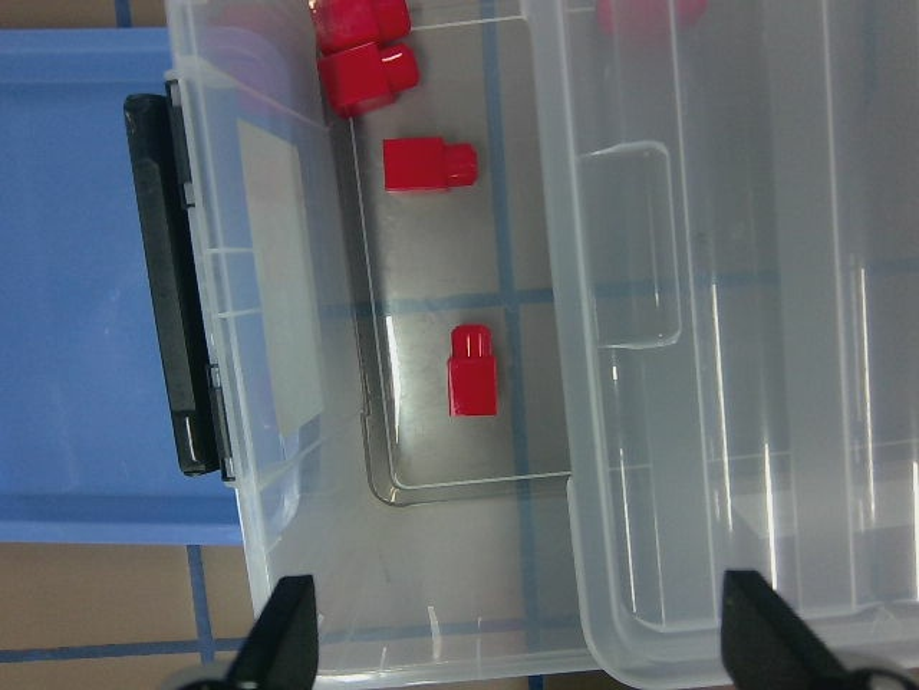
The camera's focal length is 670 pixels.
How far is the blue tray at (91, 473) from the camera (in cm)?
44.5
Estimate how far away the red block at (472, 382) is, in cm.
42.9
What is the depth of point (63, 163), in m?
0.451
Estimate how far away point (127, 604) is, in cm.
48.9
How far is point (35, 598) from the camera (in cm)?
48.9
